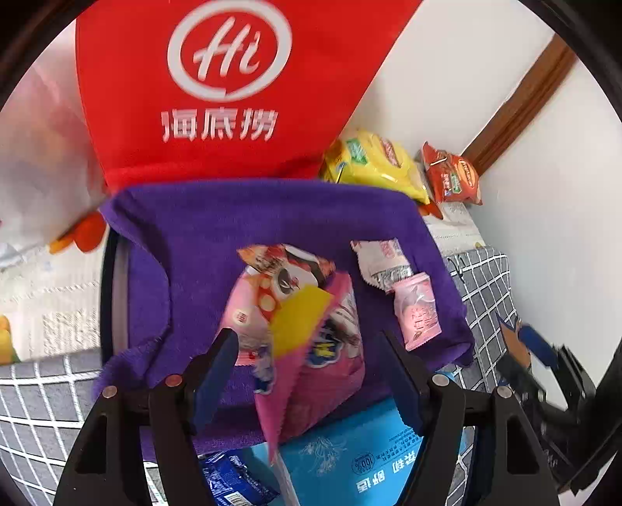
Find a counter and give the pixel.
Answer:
(47,393)

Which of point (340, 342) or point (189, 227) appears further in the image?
point (189, 227)

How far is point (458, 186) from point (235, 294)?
0.45 metres

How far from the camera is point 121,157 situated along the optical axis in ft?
0.47

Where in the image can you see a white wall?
[447,78]

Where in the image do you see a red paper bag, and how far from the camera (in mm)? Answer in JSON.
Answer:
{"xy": [218, 78], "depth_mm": 119}

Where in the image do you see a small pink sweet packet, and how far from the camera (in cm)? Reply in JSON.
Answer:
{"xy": [416, 311], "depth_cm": 22.1}

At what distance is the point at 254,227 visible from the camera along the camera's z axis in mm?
222

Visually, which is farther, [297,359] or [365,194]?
[365,194]

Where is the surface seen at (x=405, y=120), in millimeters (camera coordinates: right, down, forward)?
(180, -272, 346)

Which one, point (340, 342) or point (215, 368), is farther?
point (340, 342)

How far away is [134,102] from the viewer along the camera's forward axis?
0.11 meters

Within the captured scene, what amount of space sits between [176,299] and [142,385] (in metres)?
0.07

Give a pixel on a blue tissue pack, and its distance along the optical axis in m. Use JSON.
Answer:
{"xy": [350, 455], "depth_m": 0.110}

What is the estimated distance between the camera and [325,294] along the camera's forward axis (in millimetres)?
118

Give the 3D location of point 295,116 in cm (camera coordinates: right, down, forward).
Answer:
(-0.9, -12.7, 16.9)

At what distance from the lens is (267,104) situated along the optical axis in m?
0.15

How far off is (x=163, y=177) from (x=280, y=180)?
0.11 m

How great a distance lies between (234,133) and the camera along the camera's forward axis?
0.554ft

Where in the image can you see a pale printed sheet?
[51,300]

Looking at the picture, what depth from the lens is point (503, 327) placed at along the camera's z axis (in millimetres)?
300

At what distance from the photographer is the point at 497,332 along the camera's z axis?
28.8 cm

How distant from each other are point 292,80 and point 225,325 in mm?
186
